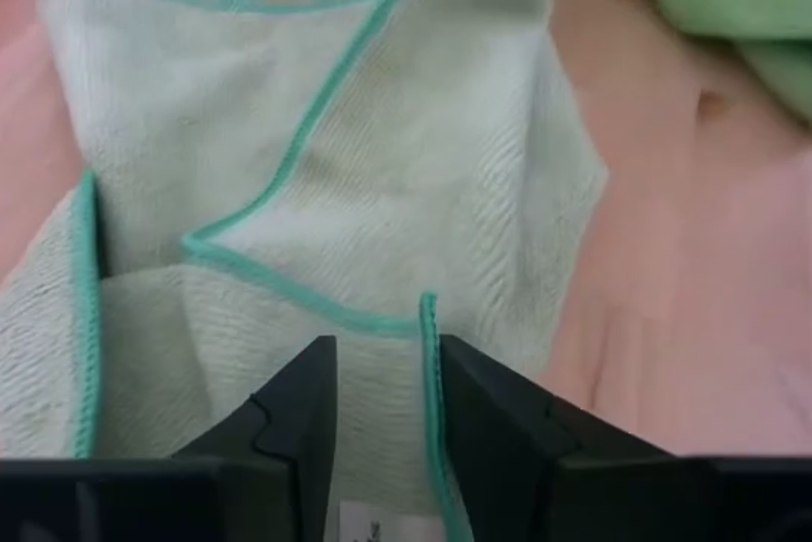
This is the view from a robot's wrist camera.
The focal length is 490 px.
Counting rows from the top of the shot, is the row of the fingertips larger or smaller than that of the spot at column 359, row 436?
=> The row number is smaller for the fingertips.
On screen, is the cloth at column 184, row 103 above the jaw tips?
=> Yep.
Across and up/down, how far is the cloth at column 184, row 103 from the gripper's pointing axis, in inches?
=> It's 2.6 inches to the left and 2.1 inches up in the gripper's frame.
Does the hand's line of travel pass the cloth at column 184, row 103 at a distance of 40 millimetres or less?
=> nope
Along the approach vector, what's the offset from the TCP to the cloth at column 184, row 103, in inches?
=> It's 3.2 inches.
